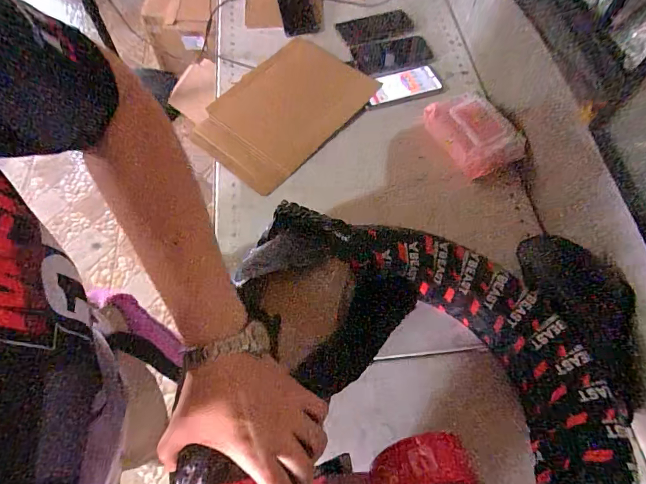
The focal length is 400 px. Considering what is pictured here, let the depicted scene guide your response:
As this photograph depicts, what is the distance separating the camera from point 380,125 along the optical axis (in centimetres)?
75.3

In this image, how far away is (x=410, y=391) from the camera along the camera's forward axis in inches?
21.46

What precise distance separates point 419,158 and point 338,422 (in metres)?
0.46

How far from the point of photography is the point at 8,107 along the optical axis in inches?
9.85

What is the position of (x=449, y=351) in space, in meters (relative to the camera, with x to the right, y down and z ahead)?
(0.178, 0.154, 0.565)

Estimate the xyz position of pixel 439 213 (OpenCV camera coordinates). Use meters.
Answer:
(0.202, -0.051, 0.700)

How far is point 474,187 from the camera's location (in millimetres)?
696

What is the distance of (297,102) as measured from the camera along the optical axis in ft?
2.86

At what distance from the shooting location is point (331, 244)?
1.511 feet

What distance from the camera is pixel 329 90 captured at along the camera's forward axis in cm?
85.2

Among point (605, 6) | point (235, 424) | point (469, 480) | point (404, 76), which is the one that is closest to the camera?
point (235, 424)

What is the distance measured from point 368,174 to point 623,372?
1.521 feet

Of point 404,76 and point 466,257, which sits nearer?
point 466,257

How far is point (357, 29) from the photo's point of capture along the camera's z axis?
93.8 cm

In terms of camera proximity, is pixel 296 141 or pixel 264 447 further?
pixel 296 141

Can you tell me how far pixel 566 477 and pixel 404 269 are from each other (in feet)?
0.87

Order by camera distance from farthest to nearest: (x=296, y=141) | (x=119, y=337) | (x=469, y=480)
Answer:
(x=296, y=141) > (x=119, y=337) > (x=469, y=480)

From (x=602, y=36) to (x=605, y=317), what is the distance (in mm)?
422

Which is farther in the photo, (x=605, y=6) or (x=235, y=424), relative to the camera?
(x=605, y=6)

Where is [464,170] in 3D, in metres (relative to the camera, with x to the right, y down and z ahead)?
(0.247, -0.126, 0.702)

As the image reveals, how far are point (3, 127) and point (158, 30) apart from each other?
1.92 m

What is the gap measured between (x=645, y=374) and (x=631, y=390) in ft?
0.10

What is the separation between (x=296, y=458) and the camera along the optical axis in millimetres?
306
